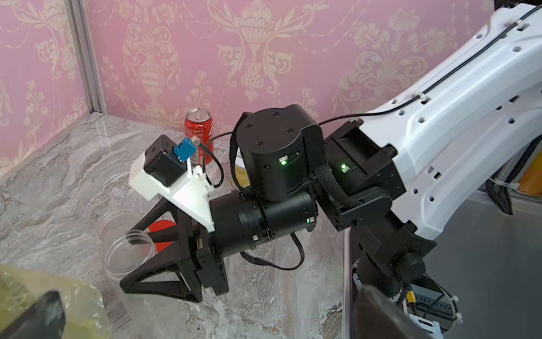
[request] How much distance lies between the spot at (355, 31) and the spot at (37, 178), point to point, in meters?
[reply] Somewhere around 0.736 meters.
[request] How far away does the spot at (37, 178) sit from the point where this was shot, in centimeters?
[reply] It's 58.0 centimeters away.
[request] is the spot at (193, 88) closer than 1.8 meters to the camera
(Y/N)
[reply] Y
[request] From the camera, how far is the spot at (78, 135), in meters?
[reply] It's about 0.705 meters away.
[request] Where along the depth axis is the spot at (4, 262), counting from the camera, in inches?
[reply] The spot at (4, 262) sits about 17.4 inches away.
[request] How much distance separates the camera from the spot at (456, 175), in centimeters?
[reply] 39.6 centimeters or so.
